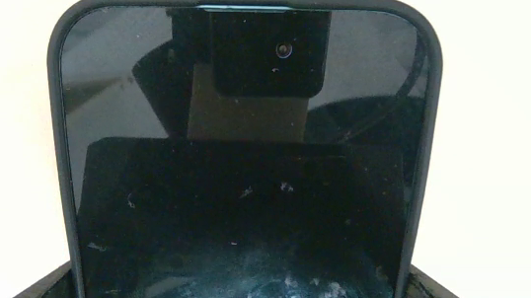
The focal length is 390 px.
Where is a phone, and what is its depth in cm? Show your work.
Location: (243, 134)
Endpoints: (61, 191), (422, 191)
Span in the image = 422 - 61 = 361 px
True span ≈ 7.4 cm
Distance from the camera = focal length * true span / span in the image = 390 * 7.4 / 361 = 8.0 cm
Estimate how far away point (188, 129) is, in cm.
7.7
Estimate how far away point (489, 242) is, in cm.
11.0
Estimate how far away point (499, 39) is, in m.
0.094
